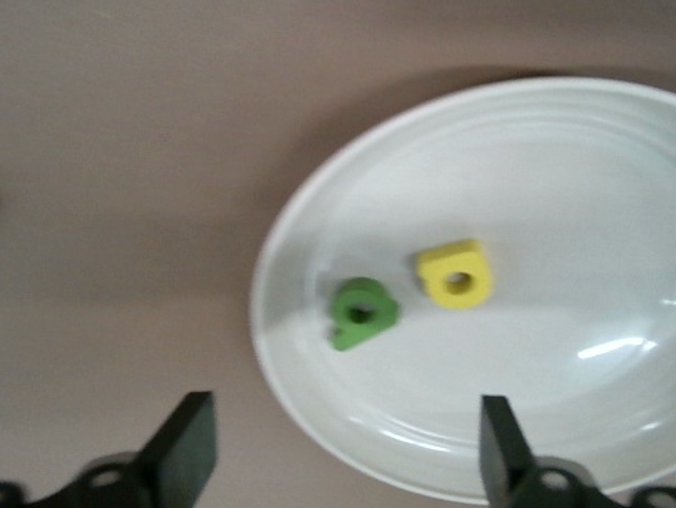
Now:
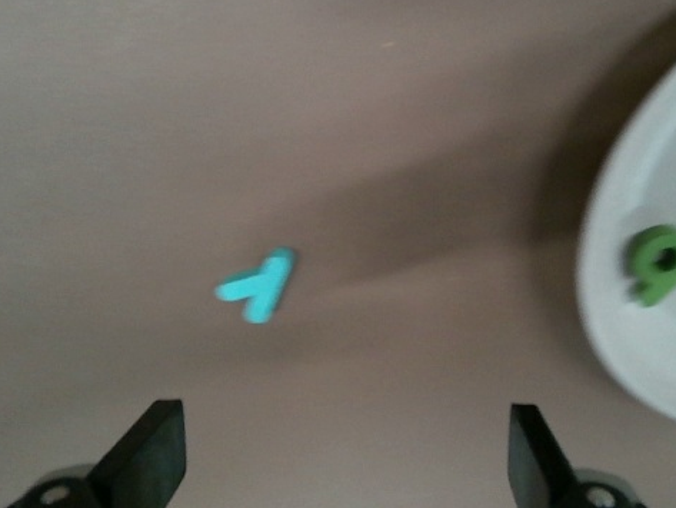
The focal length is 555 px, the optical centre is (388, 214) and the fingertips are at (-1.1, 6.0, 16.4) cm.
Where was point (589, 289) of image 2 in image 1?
[259, 309]
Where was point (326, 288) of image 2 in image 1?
[23, 241]
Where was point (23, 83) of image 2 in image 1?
out of view
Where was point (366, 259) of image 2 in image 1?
[72, 228]
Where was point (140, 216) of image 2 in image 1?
out of view
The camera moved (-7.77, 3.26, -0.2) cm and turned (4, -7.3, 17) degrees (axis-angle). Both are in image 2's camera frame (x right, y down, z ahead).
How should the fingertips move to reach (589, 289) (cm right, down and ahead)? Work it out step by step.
In image 1: (259, 309)
Lens distortion: small
Without the rotation = (259, 309) rotated by (-4, 7.3, -17) degrees = (368, 370)
Shift in x = 368 − 589 = -221 px
Pixels from centre = 368 − 388 = -20 px
Depth = (focal length × move right − pixels from centre × move ahead) ÷ shift = (555 × (-7.77) − (-20) × (-0.2)) ÷ (-221) = (-4312.35 − 4) ÷ (-221) = -4316.35 ÷ (-221) = 19.5 cm
Right of the camera = (x − centre x) × depth ÷ focal length = (589 − 388) × 19.5 ÷ 555 = 7.1 cm
Down from the camera = (y − centre y) × depth ÷ focal length = (289 − 214) × 19.5 ÷ 555 = 2.6 cm
From the fingertips = (right, down, depth) − fingertips = (7.1, 2.6, 19.5) − (-1.1, 6.0, 16.4) = (8.2, -3.4, 3.1) cm
Would closing now pinch that exact spot? no
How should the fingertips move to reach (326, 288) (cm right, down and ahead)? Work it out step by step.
In image 1: (23, 241)
Lens distortion: small
Without the rotation = (23, 241) rotated by (-4, 7.3, -17) degrees = (140, 366)
Shift in x = 140 − 326 = -186 px
Pixels from centre = 140 − 388 = -248 px
Depth = (focal length × move right − pixels from centre × move ahead) ÷ shift = (555 × (-7.77) − (-248) × (-0.2)) ÷ (-186) = (-4312.35 − 49.6) ÷ (-186) = -4361.95 ÷ (-186) = 23.5 cm
Right of the camera = (x − centre x) × depth ÷ focal length = (326 − 388) × 23.5 ÷ 555 = -2.6 cm
Down from the camera = (y − centre y) × depth ÷ focal length = (288 − 214) × 23.5 ÷ 555 = 3.1 cm
From the fingertips = (right, down, depth) − fingertips = (-2.6, 3.1, 23.5) − (-1.1, 6.0, 16.4) = (-1.5, -2.9, 7.1) cm
Would closing now pinch that exact spot? no
